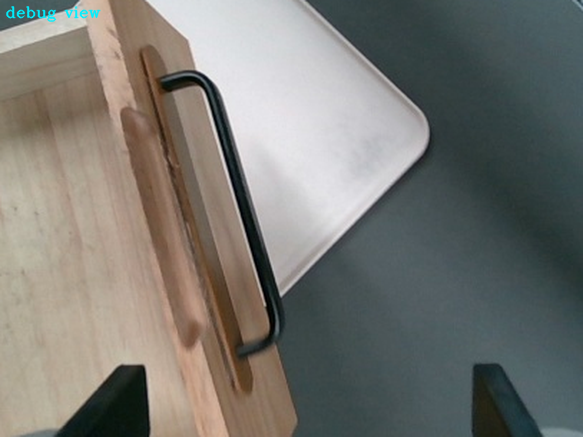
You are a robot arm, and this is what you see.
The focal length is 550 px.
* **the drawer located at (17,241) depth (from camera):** 0.381 m
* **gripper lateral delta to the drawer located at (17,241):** 0.215 m left
